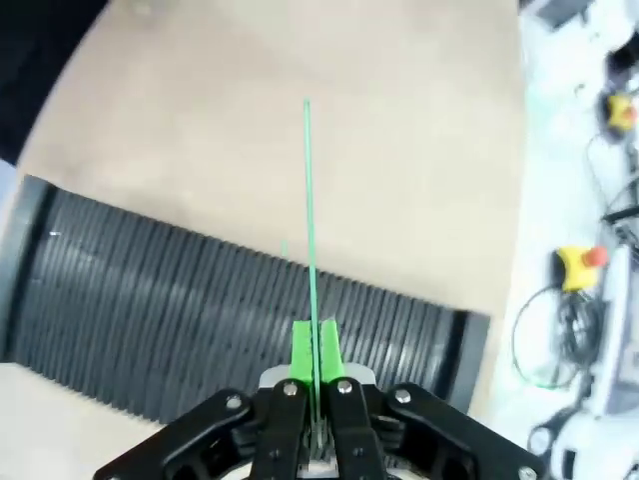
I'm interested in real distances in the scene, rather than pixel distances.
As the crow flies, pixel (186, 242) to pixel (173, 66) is 205 millimeters.
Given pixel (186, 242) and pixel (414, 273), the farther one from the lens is pixel (414, 273).
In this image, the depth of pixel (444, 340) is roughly 341 millimeters.
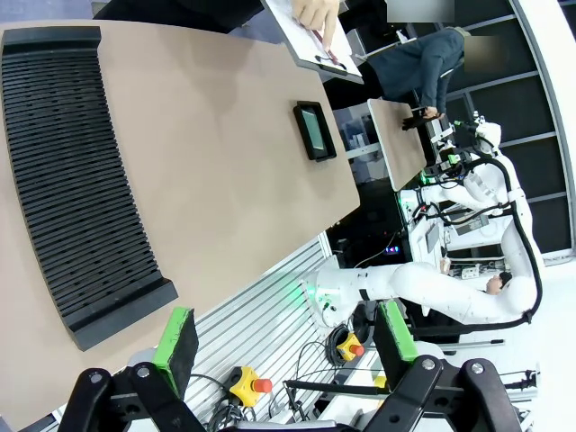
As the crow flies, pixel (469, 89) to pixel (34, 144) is 4889 millimeters.
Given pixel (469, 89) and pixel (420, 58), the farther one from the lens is pixel (469, 89).
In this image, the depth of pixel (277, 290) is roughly 965 millimeters.
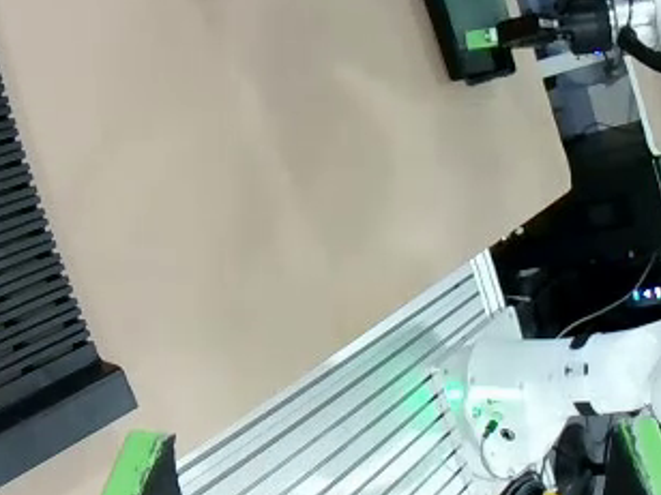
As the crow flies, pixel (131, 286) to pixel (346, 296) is 236 millimeters.
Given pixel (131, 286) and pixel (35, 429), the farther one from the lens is pixel (131, 286).
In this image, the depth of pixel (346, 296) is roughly 735 millimeters.
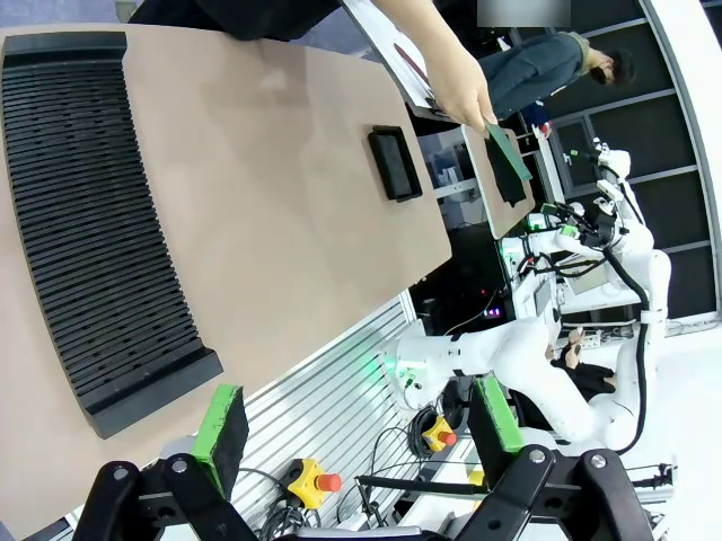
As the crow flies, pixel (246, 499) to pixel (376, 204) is 672 millimeters.
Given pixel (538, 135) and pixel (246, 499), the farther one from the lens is pixel (538, 135).
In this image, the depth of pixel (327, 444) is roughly 865 millimeters.
